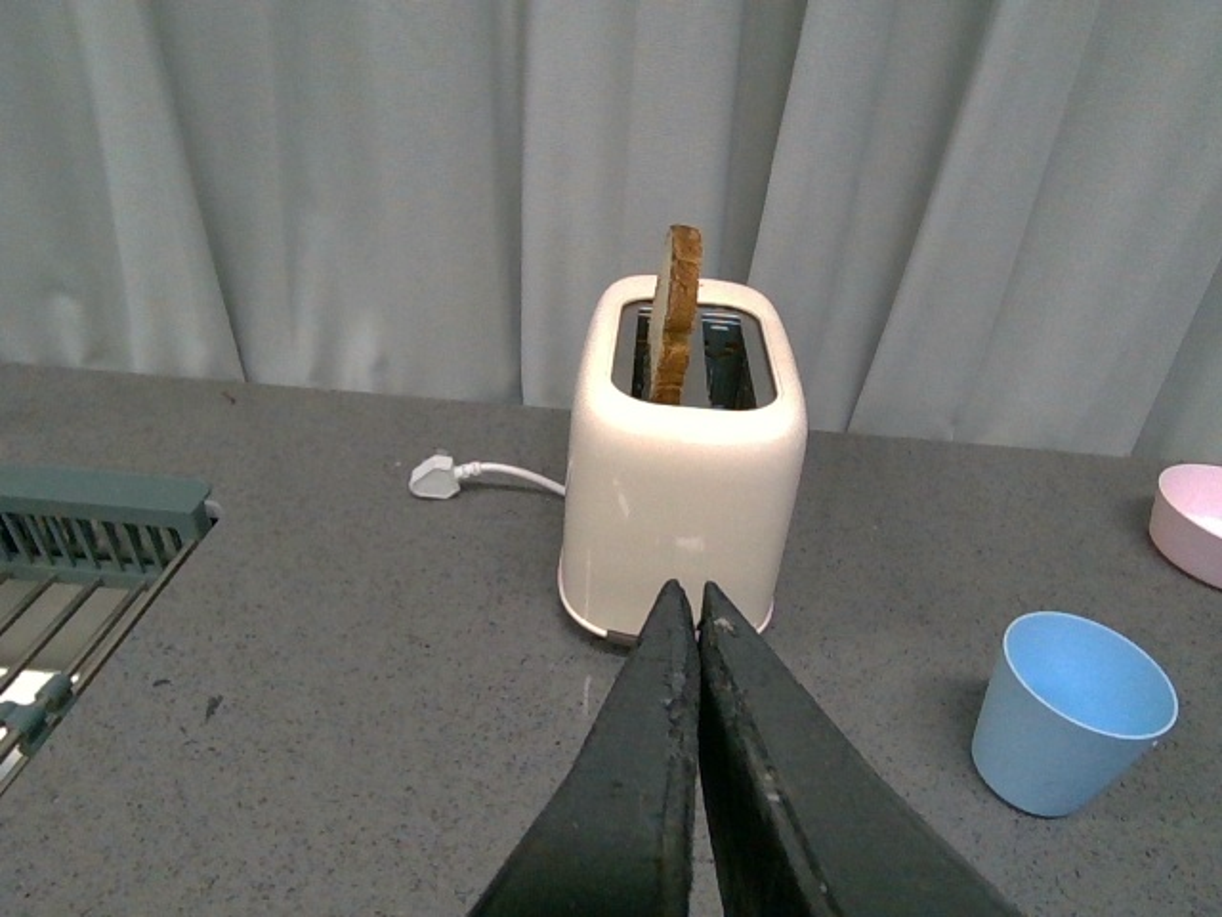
Prompt: Give me the range from the camera to the cup at (1066, 755).
A. 12 cm B. 21 cm C. 35 cm D. 61 cm
Response: C

Prompt: Give me a length estimate for the cup at (1066, 755).
A. 10 cm B. 16 cm
Response: A

Prompt: Camera distance of the dish rack at (96, 543)?
A. 59 cm B. 37 cm
Response: A

